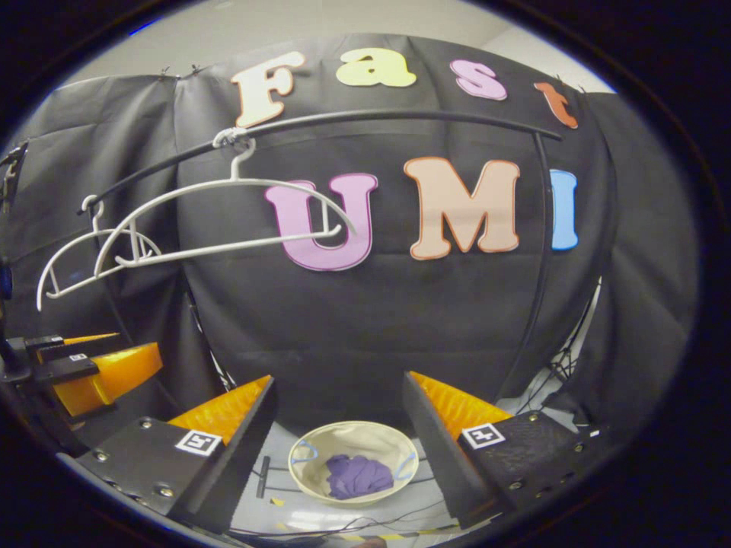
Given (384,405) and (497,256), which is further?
(384,405)

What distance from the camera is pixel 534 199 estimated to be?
0.58 m

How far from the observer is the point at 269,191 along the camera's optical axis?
23.95 inches

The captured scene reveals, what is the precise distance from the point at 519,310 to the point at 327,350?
0.67 m

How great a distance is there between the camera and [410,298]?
0.70 meters

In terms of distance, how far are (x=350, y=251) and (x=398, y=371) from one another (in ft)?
1.63

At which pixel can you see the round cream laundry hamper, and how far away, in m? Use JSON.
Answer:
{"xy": [353, 430], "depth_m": 0.667}

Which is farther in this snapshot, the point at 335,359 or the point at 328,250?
the point at 335,359

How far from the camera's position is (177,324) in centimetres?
57.4

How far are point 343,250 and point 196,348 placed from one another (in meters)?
0.61

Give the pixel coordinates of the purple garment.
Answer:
(359,476)

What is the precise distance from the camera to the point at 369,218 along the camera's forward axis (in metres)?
0.62

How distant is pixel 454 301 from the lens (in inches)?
27.46

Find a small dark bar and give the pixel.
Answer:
[261,476]

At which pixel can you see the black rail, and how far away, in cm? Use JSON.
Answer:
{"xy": [380, 113], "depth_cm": 25.6}

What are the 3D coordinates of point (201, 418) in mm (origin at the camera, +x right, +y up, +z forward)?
(-73, -77, 73)

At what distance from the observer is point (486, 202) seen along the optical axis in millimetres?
579

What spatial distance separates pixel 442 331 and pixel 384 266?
309mm

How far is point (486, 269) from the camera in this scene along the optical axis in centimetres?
66.2

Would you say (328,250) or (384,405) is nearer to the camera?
(328,250)

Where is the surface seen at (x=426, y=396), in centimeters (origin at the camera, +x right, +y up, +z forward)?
(3.4, -7.2, 11.1)
